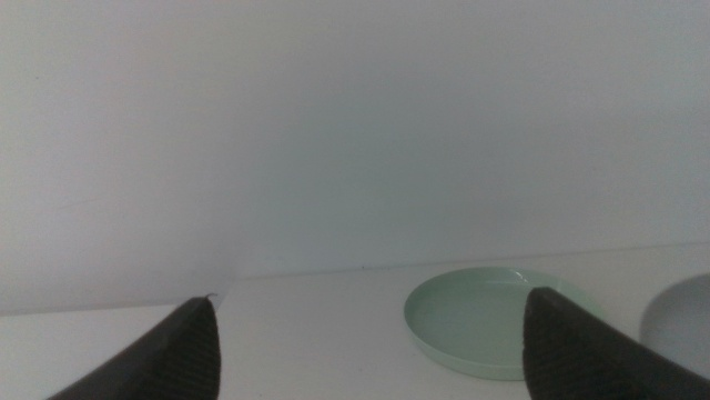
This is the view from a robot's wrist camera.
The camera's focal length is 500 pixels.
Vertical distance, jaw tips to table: 21 centimeters
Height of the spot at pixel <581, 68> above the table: 23 centimeters
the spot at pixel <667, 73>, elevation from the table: 21 centimeters
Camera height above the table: 28 centimeters
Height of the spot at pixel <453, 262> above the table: 0 centimeters
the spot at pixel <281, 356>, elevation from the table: 0 centimeters
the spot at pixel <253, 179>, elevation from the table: 14 centimeters
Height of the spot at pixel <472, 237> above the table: 3 centimeters
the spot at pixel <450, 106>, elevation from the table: 20 centimeters
